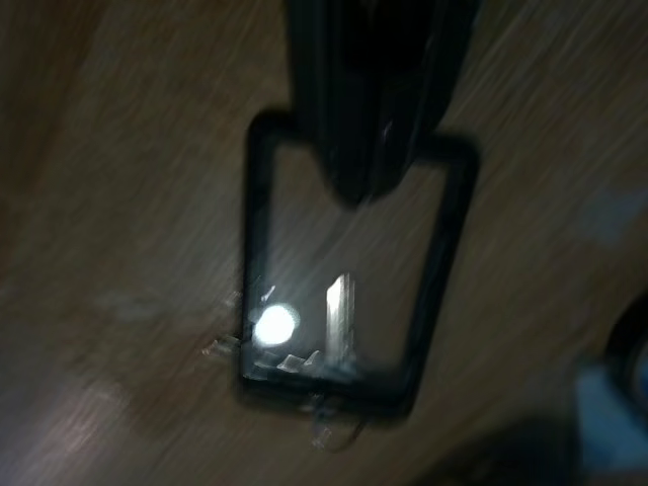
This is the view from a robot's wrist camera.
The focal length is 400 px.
Question: Determine whether the point at (592,393) is located at a distance greater than 36 cm from the camera.
1) No 2) Yes
Answer: 1

Question: What's the distance from my viewpoint to the point at (332,222)?
1) 8 cm 2) 20 cm 3) 12 cm
Answer: 3

Question: Where along the depth axis is the point at (240,463), counting from the camera?
1) 2 cm 2) 18 cm 3) 5 cm 4) 9 cm
Answer: 2

Question: Estimate depth: the point at (60,23).
1) 10 cm 2) 14 cm
Answer: 1

Question: In this picture, how far from the camera is the point at (507,449)?
1) 17 cm 2) 11 cm 3) 25 cm 4) 7 cm
Answer: 1

Question: Depth of the point at (19,124) from the viewer?
1) 11 cm 2) 18 cm 3) 28 cm 4) 45 cm
Answer: 1

Question: Camera distance of the point at (411,336)?
1) 57 cm 2) 14 cm 3) 114 cm 4) 29 cm
Answer: 2

